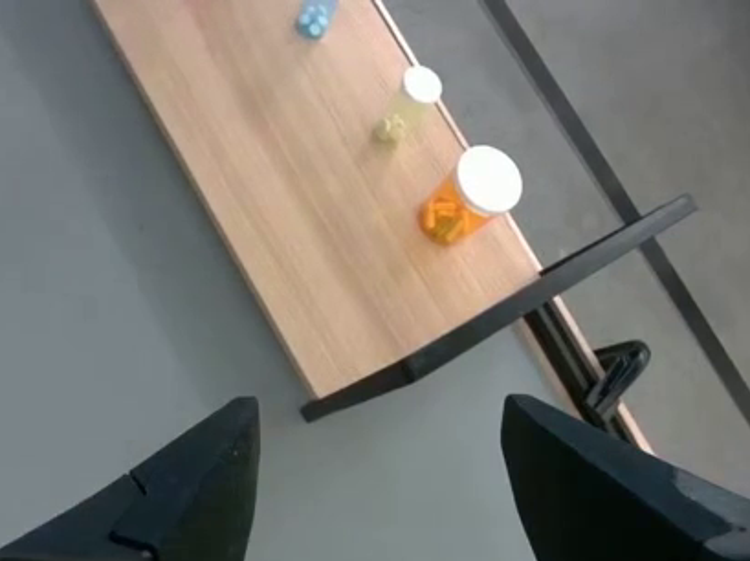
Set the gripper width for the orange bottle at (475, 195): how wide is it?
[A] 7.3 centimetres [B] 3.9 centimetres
[B]
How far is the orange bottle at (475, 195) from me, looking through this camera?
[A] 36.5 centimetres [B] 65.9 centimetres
[A]
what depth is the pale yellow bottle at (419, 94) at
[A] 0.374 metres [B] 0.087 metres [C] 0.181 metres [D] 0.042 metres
[A]
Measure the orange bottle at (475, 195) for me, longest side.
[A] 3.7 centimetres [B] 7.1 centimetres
[B]
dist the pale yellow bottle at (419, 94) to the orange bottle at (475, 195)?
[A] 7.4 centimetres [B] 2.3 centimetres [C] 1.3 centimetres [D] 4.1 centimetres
[A]
